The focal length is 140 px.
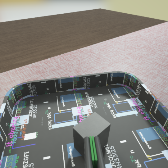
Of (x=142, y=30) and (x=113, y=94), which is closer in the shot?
(x=113, y=94)

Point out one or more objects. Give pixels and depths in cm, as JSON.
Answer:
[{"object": "block", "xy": [91, 129], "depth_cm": 17.6}, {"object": "tray", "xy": [67, 103], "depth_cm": 27.8}]

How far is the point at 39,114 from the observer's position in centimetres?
25.4

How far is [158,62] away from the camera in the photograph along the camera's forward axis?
424 mm

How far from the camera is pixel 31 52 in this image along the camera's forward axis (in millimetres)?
2296

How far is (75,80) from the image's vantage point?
11.61 inches

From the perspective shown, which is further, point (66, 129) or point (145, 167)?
point (66, 129)

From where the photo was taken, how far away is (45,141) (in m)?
0.212

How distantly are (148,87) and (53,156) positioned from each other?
0.805 feet

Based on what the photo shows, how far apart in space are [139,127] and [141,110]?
0.138 ft

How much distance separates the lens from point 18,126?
23.3 centimetres

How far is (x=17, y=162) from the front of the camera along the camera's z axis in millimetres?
187

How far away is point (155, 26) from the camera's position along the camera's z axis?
73.9 cm

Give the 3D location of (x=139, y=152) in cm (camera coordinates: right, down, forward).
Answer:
(7.7, 9.5, 19.9)

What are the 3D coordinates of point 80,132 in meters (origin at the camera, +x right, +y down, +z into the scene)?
(-0.005, 0.058, 0.173)

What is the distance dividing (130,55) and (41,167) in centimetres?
39.8

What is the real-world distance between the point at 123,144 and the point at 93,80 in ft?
0.464

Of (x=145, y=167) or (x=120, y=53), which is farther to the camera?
(x=120, y=53)
